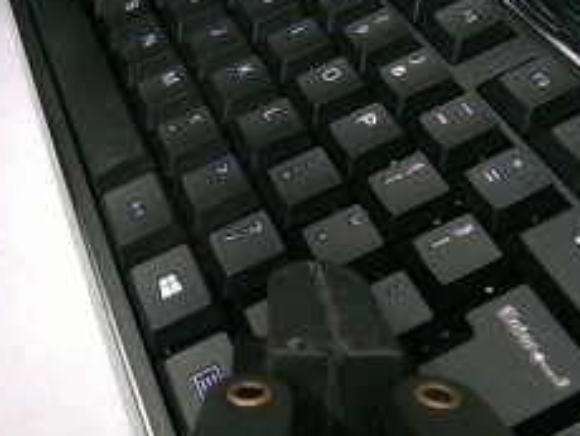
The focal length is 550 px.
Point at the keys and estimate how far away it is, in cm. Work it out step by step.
Position in the image: (329, 102)
Edges: (299, 106), (359, 76)
Apparent span = sqrt((359 - 299)^2 + (106 - 76)^2) = 67 px
Real span: about 1.7 cm
Depth = focal length * real span / apparent span = 550 * 1.7 / 67 = 14.0 cm
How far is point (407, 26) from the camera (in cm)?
14.9
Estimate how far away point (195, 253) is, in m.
0.130
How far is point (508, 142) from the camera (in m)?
0.126
